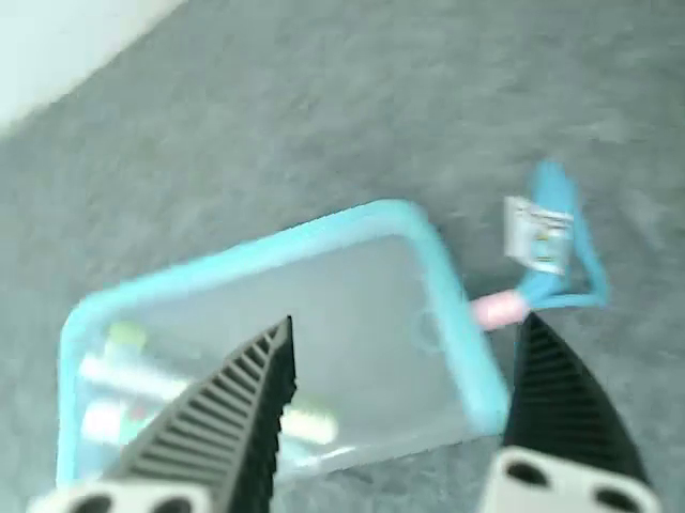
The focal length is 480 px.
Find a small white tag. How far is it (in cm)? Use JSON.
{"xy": [538, 232], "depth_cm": 24.0}
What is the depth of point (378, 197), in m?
0.264
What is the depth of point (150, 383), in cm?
25.4
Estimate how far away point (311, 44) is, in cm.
30.6
